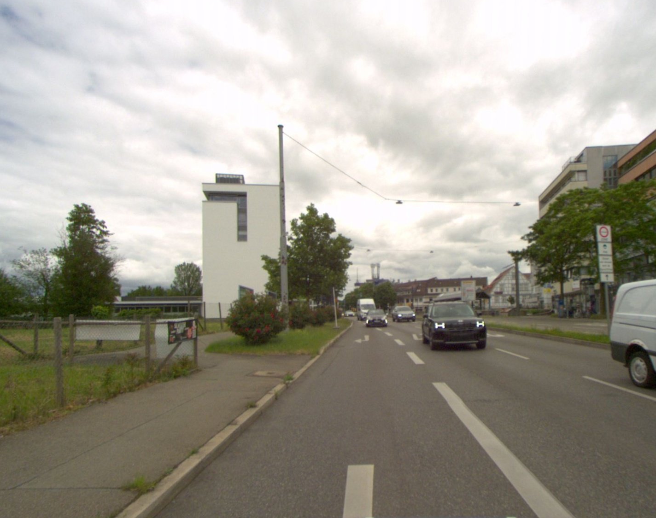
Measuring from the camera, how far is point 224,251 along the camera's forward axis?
76830 millimetres

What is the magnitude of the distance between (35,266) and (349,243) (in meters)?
36.2

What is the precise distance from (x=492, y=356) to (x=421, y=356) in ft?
7.41

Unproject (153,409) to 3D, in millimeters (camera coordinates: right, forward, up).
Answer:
(-2753, 6790, -2416)

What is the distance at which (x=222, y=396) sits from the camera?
7639 mm

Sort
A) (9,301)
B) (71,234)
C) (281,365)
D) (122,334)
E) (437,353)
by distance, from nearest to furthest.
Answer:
(122,334), (281,365), (437,353), (9,301), (71,234)

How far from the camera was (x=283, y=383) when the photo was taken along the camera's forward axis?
29.8ft

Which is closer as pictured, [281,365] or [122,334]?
[122,334]

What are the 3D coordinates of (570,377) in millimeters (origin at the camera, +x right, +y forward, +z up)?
(5280, 8364, -2546)

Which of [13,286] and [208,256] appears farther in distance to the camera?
[208,256]

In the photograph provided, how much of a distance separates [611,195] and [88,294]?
5469 centimetres

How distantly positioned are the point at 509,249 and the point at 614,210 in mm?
10770

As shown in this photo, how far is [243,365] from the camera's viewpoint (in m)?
12.2

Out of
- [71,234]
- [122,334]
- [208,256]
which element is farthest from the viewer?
[208,256]

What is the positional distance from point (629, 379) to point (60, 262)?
55.5 meters

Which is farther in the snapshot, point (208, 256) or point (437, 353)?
point (208, 256)

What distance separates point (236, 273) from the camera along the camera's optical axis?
76394 millimetres

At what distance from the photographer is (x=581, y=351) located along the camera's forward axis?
12.4 m

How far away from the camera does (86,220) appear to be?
180 ft

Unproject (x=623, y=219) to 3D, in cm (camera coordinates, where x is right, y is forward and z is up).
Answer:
(2533, 3398, 338)

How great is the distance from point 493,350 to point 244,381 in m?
8.91

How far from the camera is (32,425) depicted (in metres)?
5.56

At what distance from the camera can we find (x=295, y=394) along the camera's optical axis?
8.19m
